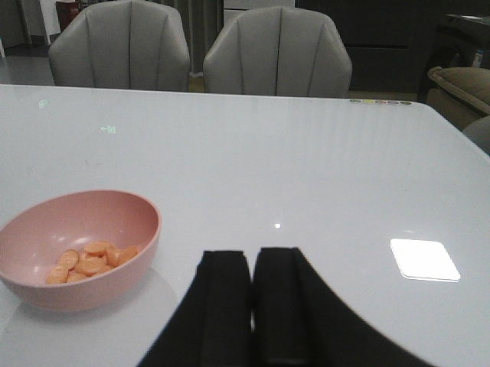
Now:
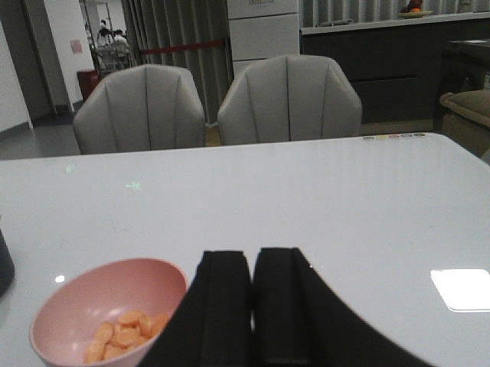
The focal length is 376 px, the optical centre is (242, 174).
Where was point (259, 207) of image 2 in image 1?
[239, 156]
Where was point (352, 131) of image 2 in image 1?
[339, 93]
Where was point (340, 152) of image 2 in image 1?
[325, 111]
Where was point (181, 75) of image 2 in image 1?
[169, 14]
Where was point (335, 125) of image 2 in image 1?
[323, 85]
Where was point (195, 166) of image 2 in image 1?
[176, 109]
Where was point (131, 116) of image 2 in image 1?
[111, 52]
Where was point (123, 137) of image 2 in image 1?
[102, 73]
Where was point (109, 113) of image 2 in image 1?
[88, 46]
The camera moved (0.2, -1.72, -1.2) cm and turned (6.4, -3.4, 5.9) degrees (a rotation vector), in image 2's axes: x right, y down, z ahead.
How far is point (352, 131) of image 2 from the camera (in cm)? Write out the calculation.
In image 1: (339, 93)
Lens distortion: small
Corrected for the turn = (339, 93) rotated by (-6.4, 3.4, -5.9) degrees = (354, 124)
Parallax in y = 124 - 131 = -7 px, too small to triangulate
Estimated depth: about 117.9 cm
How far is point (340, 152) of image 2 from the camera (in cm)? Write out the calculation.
In image 1: (325, 111)
Lens distortion: small
Corrected for the turn = (325, 111) rotated by (-6.4, 3.4, -5.9) degrees = (343, 144)
Parallax in y = 144 - 152 = -8 px, too small to triangulate
Estimated depth: about 80.0 cm
